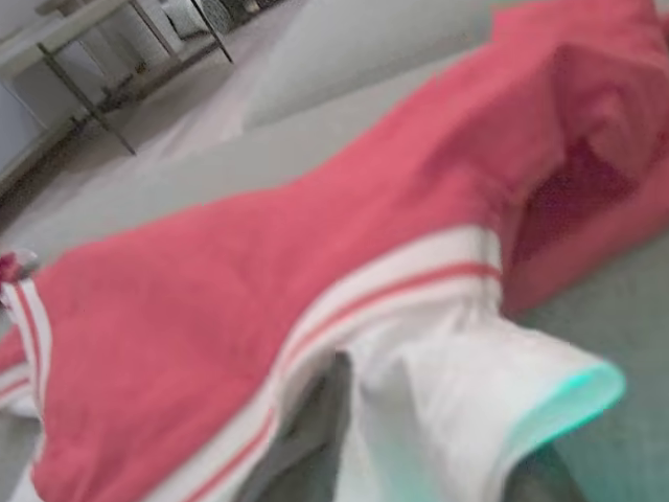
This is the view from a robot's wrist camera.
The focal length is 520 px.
Depth estimate for the surface at (301, 279), please.
(A) 0.31 meters
(B) 0.15 meters
B
Estimate how far from the lens the surface at (328, 30) is.
(A) 1.41 meters
(B) 0.93 meters
(C) 0.41 meters
(D) 0.62 meters
D
Compare the surface at (510, 146) with the surface at (224, 55): which one is closer to the camera?
(A) the surface at (510, 146)
(B) the surface at (224, 55)
A
Taking depth into account, what's the distance between the surface at (82, 179) and the surface at (133, 23)?
(A) 1.46 meters
(B) 0.47 meters
(C) 0.83 meters
A
